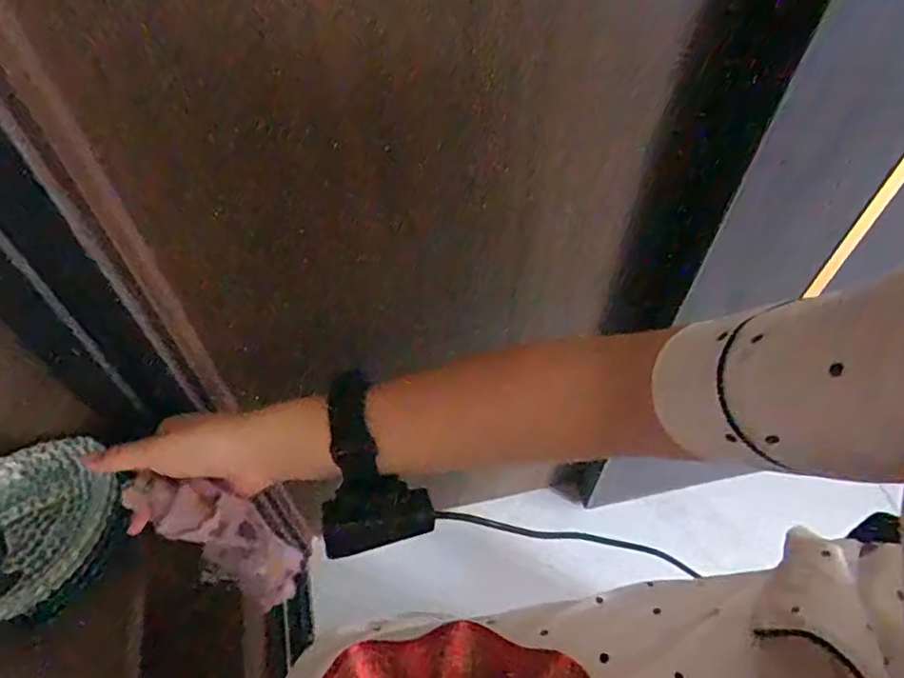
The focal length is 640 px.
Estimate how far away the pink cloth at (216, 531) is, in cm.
42.9
